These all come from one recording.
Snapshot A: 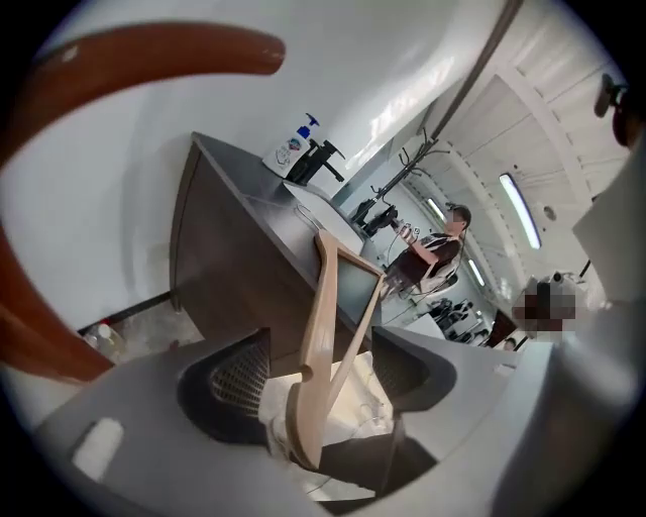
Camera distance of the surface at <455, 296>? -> 372.0 cm.
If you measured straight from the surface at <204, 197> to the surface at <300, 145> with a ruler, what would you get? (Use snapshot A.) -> 25.5 cm.
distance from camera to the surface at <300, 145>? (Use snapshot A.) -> 32.9 cm.
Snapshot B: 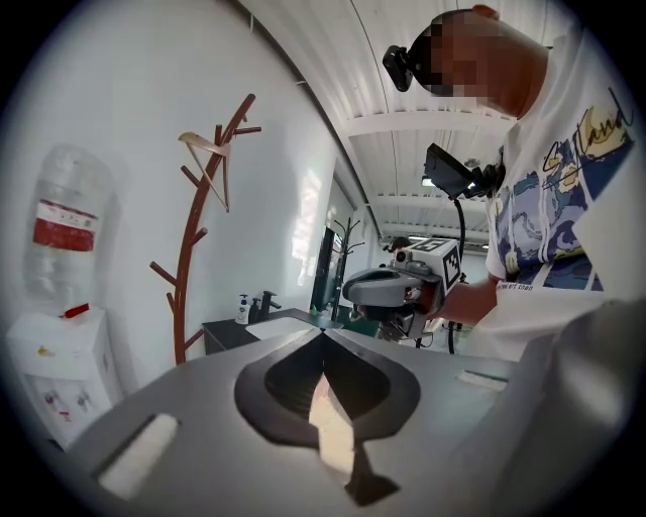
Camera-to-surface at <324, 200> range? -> 161.0 cm.
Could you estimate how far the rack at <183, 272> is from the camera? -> 33.5 cm.
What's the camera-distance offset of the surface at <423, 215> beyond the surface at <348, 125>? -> 191.2 cm.
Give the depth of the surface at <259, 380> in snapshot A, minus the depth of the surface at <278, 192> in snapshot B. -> -94.5 cm.
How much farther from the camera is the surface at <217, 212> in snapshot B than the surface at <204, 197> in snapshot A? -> 45.4 cm.
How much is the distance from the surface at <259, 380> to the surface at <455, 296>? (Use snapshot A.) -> 561.8 cm.
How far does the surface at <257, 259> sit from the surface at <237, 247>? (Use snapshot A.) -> 4.4 cm.
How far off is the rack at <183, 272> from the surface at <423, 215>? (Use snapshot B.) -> 430.5 cm.
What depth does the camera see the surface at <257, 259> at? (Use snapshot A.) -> 19.8 cm.
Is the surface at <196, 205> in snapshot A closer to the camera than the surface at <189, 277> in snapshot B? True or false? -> True.
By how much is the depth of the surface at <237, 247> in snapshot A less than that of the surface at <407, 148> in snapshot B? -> 141.7 cm.
